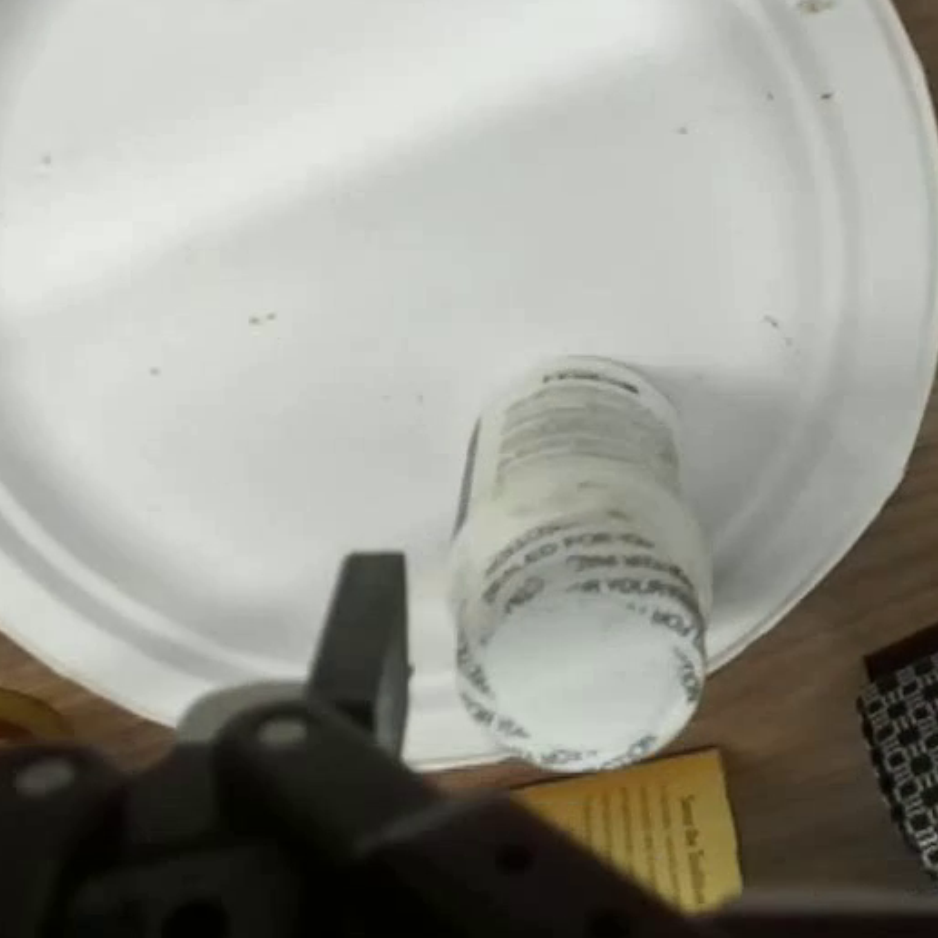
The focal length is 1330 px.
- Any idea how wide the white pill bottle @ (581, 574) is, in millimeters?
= 42
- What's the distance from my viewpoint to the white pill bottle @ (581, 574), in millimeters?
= 201
